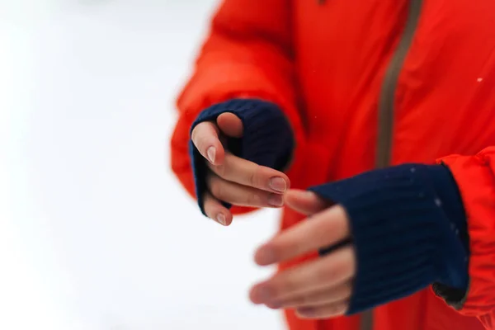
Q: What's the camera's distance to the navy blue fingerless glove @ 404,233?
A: roughly 17.4 inches
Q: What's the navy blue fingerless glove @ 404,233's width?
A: roughly 3.6 inches
